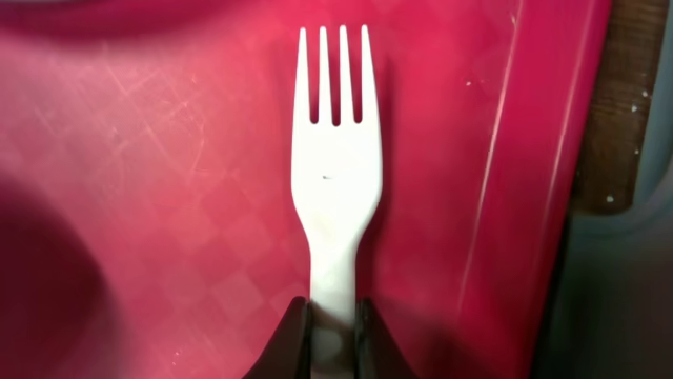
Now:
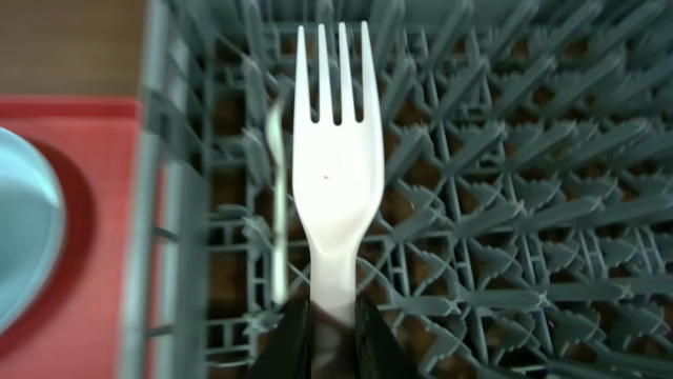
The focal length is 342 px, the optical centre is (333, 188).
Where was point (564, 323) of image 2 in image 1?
out of view
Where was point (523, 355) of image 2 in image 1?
out of view
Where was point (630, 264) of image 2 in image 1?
out of view
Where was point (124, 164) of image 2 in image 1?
out of view
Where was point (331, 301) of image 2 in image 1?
moved
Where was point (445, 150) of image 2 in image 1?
out of view
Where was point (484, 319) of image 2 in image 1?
out of view
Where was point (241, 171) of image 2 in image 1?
out of view
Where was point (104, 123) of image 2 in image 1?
out of view
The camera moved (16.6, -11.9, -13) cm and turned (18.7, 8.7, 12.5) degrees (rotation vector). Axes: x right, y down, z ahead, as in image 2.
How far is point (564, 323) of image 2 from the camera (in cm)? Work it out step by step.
Match in image 1: out of view, so can't triangulate
Depth by eye ~ 25.4 cm
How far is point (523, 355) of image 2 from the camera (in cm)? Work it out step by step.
Match in image 1: out of view, so can't triangulate
Depth by eye ~ 25.5 cm
